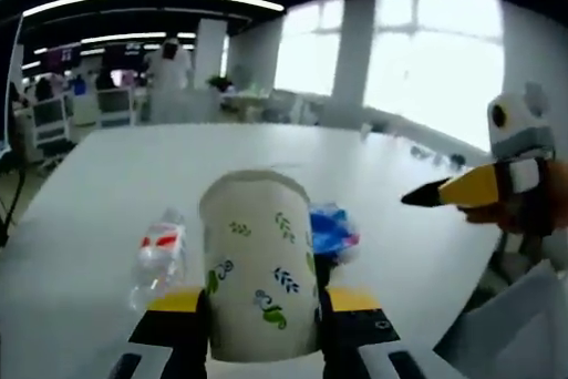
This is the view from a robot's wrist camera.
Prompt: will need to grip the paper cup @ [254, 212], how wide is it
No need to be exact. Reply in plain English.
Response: My estimate is 47 millimeters.

